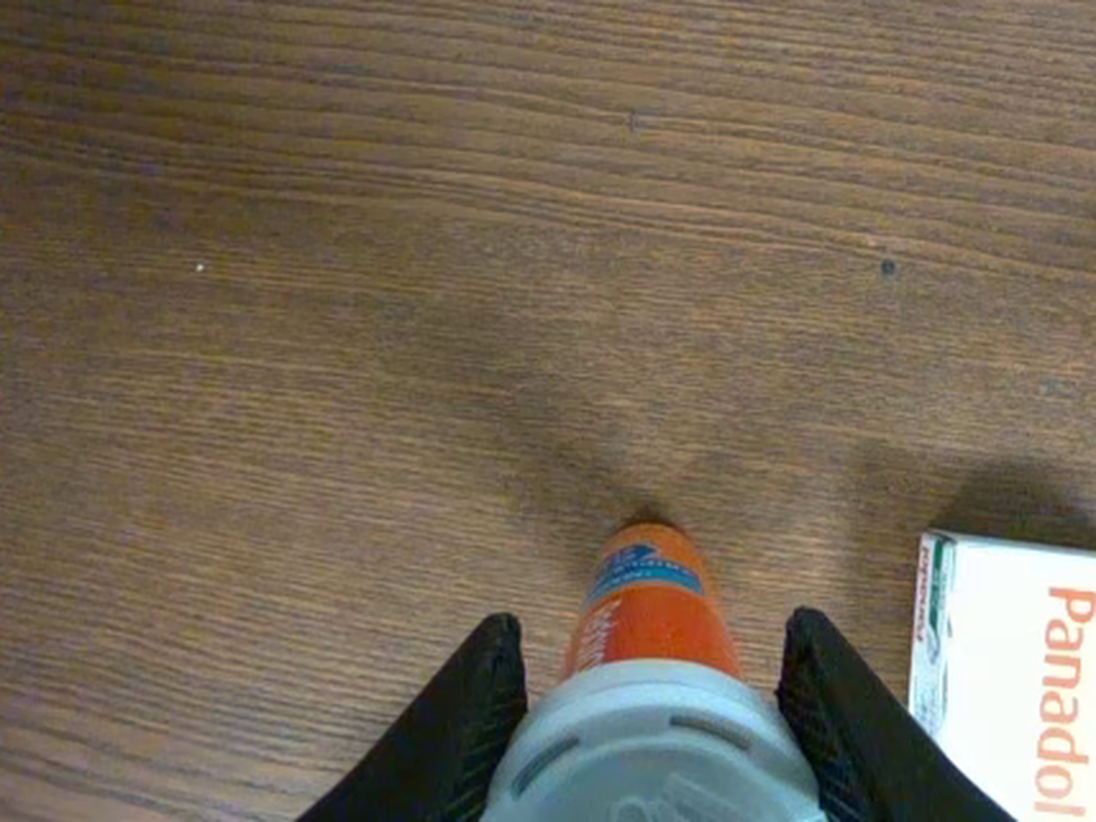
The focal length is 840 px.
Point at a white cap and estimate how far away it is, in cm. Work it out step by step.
Location: (651, 743)
Opposite edges: (513, 740), (795, 740)
Apparent size = 795 - 513 = 282 px
Physical size ≈ 2.6 cm
Distance = focal length × physical size / apparent size = 840 × 2.6 / 282 = 7.7 cm
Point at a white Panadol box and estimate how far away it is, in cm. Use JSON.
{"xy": [1051, 626], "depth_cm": 17.7}
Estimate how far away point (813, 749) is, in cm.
7.6
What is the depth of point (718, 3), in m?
0.22
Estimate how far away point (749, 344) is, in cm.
21.2
